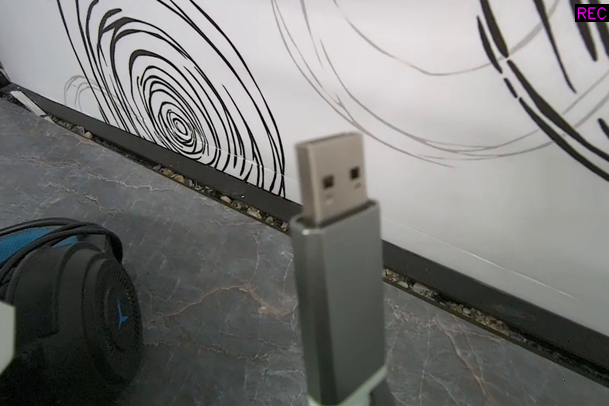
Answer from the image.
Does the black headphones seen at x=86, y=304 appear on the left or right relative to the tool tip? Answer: Left
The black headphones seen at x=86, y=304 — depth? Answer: 7.8 in
